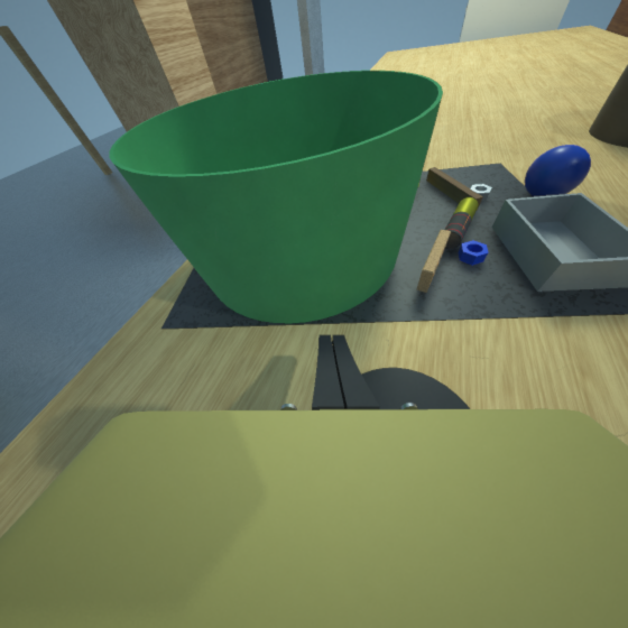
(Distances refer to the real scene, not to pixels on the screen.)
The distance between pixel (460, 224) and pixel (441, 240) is 38 millimeters.
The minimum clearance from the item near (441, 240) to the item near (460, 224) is 6 millimeters.
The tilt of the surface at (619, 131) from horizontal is 87°.
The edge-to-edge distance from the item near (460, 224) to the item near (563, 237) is 19 millimeters.
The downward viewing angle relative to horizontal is 51°.
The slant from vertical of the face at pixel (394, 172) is 4°.
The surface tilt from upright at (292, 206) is 3°.
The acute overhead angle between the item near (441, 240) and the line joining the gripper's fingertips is 59°.
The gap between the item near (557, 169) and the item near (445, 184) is 48 millimeters.
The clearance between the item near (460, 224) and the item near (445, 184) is 5 millimeters.
